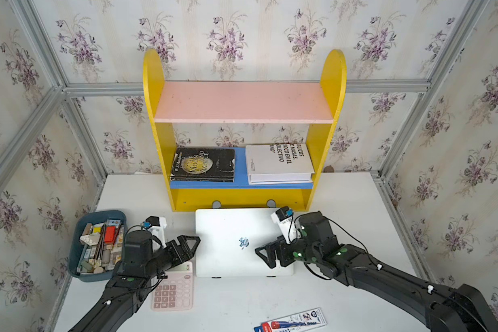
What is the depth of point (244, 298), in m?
0.893
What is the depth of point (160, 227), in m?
0.787
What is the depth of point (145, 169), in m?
1.253
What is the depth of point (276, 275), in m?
0.935
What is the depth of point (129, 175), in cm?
124.5
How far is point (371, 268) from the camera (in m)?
0.570
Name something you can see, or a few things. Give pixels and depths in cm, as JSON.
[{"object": "black book", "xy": [190, 164], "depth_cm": 104.2}, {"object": "yellow pink shelf unit", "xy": [230, 143], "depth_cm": 117.5}, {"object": "blue red packaged tool", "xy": [299, 322], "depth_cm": 83.6}]
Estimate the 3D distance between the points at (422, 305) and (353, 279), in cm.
14.1
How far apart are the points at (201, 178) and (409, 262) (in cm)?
74.4
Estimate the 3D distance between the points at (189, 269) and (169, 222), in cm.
22.7
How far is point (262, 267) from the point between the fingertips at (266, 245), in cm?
7.8
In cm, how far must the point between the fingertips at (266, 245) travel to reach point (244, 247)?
8.8
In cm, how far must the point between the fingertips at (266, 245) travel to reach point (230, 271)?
13.9
